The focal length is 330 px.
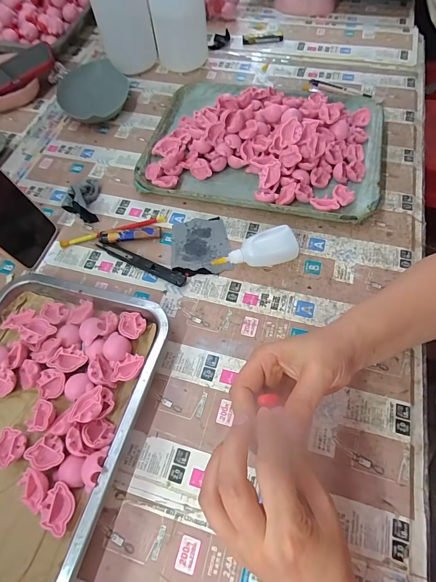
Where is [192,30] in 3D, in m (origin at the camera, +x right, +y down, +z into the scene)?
(-0.046, -0.464, 0.596)

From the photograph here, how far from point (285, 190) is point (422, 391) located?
0.948 feet

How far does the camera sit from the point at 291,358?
25.7cm

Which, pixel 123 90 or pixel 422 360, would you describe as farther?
pixel 123 90

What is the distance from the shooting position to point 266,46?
660 millimetres

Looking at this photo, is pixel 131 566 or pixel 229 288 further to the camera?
pixel 229 288

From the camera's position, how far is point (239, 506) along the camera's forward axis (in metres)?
0.19

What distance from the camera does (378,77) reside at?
0.59 m

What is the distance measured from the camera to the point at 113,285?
1.364ft

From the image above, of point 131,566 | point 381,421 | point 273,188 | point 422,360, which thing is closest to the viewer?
point 131,566

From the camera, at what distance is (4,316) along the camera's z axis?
386 mm

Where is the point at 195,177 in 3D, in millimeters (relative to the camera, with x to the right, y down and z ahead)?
(-33, -167, 495)

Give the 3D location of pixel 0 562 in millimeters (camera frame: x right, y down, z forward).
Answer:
(-179, 223, 274)

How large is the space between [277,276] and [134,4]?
0.54 m

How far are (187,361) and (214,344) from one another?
0.114 ft

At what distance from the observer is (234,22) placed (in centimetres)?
70.2

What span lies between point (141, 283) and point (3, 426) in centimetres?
20.3

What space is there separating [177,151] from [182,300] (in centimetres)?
23.5

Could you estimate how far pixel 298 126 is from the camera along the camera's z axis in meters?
0.44

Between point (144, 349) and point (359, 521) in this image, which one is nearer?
point (359, 521)

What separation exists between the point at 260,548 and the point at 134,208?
418 millimetres

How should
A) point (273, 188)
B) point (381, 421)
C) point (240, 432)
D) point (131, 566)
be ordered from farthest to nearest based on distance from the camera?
1. point (273, 188)
2. point (381, 421)
3. point (131, 566)
4. point (240, 432)

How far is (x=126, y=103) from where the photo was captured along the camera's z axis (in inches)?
23.98
